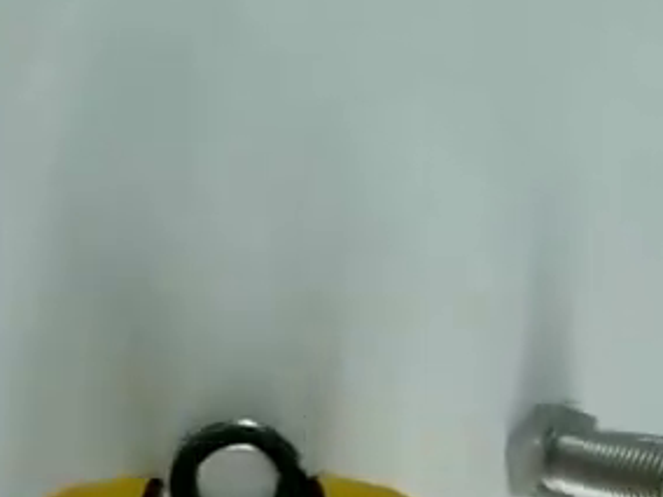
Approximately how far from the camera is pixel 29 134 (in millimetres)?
126

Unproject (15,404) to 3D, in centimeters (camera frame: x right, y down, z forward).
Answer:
(-8.3, 4.3, 10.8)

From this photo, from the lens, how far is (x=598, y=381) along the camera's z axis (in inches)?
5.88

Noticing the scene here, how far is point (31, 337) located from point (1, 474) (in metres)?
0.04

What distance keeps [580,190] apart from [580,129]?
0.03m

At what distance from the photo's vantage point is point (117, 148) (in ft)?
0.43

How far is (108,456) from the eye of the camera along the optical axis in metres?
0.11

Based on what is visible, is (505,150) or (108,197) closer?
(108,197)

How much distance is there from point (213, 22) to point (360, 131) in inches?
2.36

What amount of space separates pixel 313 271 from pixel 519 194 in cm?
7.5

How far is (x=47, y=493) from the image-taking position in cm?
10.5

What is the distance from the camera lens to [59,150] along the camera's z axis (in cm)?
12.7

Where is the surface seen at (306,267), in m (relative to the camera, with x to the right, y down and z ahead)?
(-0.007, 0.005, 0.135)

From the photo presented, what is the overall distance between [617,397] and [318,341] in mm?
113

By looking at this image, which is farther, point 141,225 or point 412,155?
point 412,155

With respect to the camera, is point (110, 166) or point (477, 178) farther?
point (477, 178)

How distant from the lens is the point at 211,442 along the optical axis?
0.12 m

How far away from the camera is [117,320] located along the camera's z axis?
120 mm

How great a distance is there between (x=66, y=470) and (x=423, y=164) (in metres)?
0.14

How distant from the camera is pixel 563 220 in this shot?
159 millimetres

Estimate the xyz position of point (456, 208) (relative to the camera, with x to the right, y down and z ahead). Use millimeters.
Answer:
(39, -12, 149)
